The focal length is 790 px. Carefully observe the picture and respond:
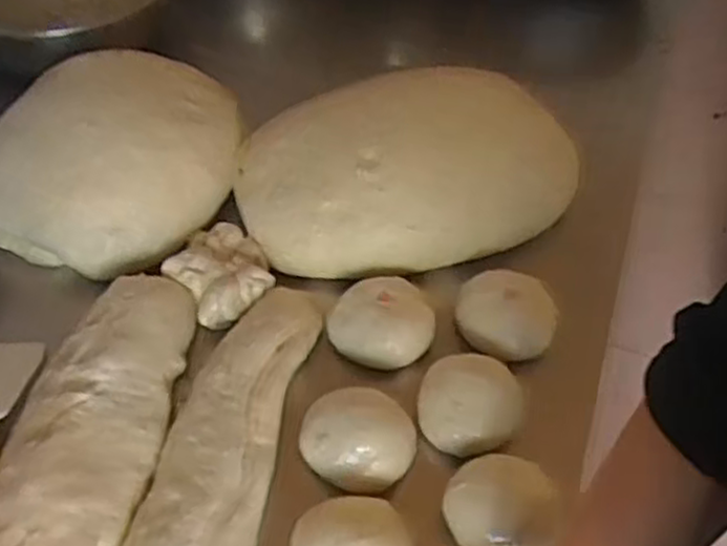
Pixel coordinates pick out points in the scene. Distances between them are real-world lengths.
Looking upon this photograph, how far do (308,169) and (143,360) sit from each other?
0.220 metres

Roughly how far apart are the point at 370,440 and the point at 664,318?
1337 mm

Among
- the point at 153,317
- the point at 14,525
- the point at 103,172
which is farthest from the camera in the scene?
the point at 103,172

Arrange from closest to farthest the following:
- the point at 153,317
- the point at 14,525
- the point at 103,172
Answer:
the point at 14,525, the point at 153,317, the point at 103,172

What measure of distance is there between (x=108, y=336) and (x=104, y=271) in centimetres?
12.8

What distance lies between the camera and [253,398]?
0.581 meters

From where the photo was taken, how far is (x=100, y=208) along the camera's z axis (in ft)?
2.246

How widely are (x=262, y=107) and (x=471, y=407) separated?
0.610 metres

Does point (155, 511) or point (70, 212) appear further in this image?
point (70, 212)

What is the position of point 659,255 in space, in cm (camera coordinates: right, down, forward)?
(67.9, -4.0, 177.8)

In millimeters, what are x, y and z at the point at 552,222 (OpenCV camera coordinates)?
(174, -47, 717)

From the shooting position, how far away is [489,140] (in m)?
0.705

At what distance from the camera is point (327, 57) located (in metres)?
1.157

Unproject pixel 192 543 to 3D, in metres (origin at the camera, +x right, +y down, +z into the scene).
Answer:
(-0.107, 0.169, 0.496)

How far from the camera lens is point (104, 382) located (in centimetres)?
57.2

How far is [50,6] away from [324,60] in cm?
37.5

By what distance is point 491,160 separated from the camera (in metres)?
0.701

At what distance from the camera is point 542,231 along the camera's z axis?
71.5 cm

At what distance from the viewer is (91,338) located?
592 mm

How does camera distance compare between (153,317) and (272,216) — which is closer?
(153,317)

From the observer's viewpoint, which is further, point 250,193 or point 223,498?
point 250,193

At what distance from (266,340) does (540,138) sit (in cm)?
32.3

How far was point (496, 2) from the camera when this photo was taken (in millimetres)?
1092
